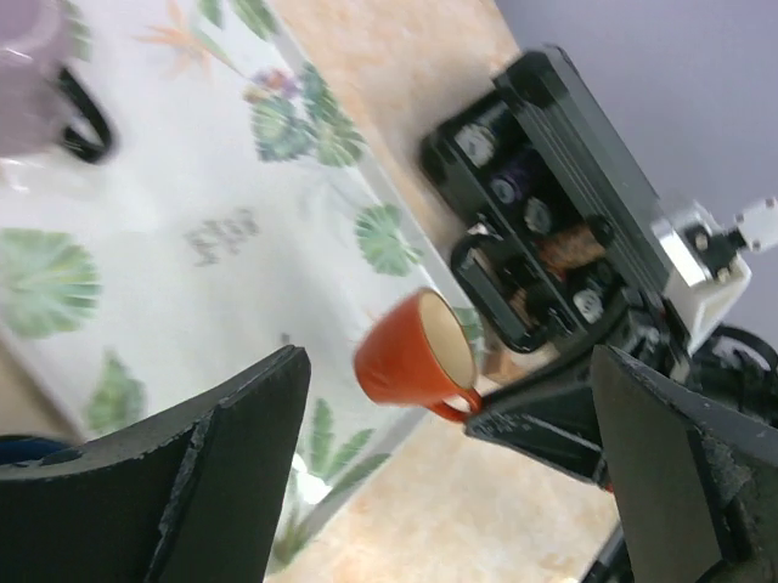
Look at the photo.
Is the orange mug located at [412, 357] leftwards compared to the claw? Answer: Yes
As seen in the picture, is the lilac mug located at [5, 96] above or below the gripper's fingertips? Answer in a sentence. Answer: In the picture, the lilac mug located at [5, 96] is above the gripper's fingertips.
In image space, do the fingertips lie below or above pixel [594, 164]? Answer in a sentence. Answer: In the photo, the fingertips are below pixel [594, 164].
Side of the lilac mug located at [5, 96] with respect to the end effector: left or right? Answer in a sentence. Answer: The lilac mug located at [5, 96] lies to the gripper's left.
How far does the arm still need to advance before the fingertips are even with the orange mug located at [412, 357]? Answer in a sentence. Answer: The forward distance from the fingertips along the gripper's pointing direction to the orange mug located at [412, 357] is 7.3 centimeters.
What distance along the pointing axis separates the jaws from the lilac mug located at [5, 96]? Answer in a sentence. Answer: Along where the gripper points, the separation between its tips and the lilac mug located at [5, 96] is 17.8 centimeters.
